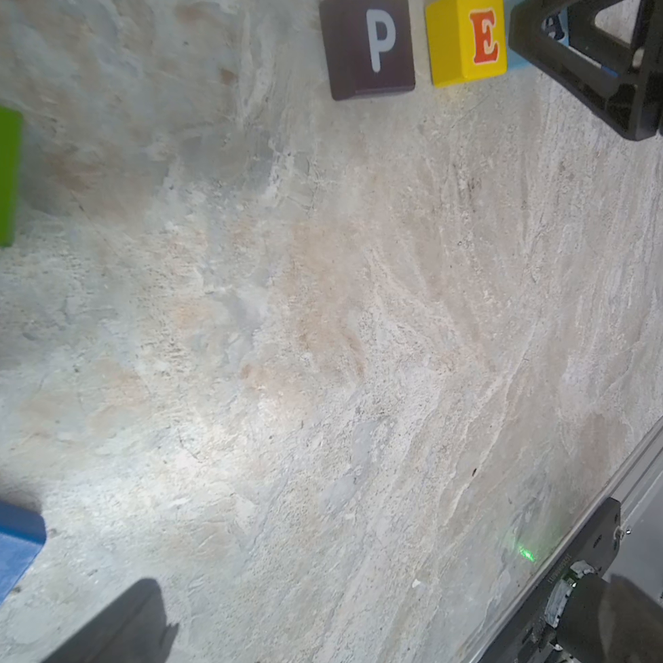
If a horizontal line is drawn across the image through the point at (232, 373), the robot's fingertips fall below it.
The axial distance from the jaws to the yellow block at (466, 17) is 14.5cm.
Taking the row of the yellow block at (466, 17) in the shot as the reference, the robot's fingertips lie below it.
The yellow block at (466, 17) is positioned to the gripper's right.
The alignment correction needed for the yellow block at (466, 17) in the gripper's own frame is 3.1cm right and 11.1cm up.
